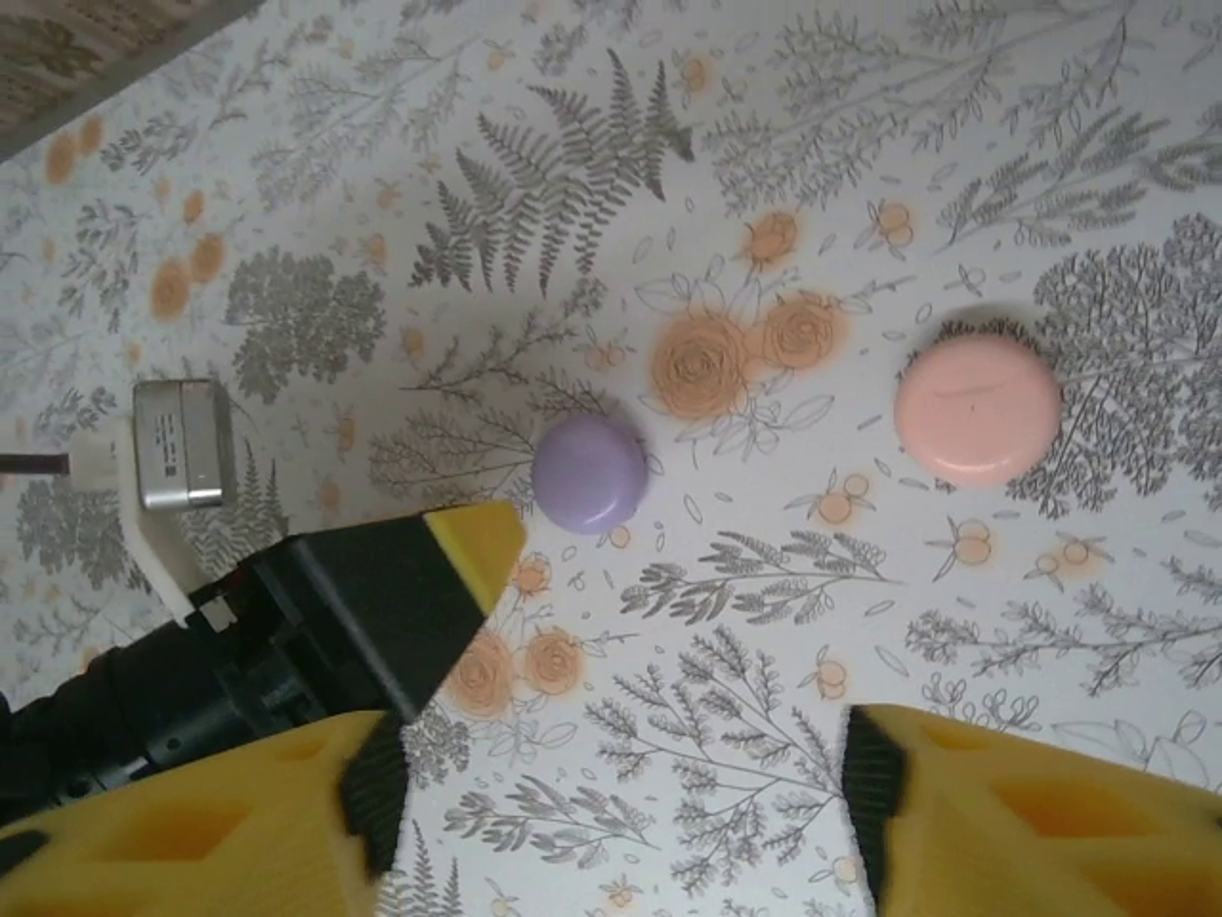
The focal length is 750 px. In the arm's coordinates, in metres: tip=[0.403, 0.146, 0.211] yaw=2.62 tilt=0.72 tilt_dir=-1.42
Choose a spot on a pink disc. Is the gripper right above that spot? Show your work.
Pink disc: at (978, 402)
Spot straight below the gripper: (882, 605)
Offset right in the picture ≈ 0.037 m
Offset up in the picture ≈ 0.066 m
Picture right, in the arm's axes = (cos(yaw), sin(yaw)) = (cos(2.62), sin(2.62)) = (-0.867, 0.498)
Picture up, in the arm's axes = (-sin(yaw), cos(yaw)) = (-0.498, -0.867)
Move = offset right × picture right + offset up × picture up = 0.037 × (-0.867, 0.498) + 0.066 × (-0.498, -0.867) = (-0.065, -0.039) m
Target = tip + move = (0.403, 0.146) + (-0.065, -0.039) = (0.338, 0.107) m
Distance to move = √((-0.065)² + (-0.039)²) = 0.076 m
Lined up (within 0.02 m)? 0.076 ≥ 0.02, so no
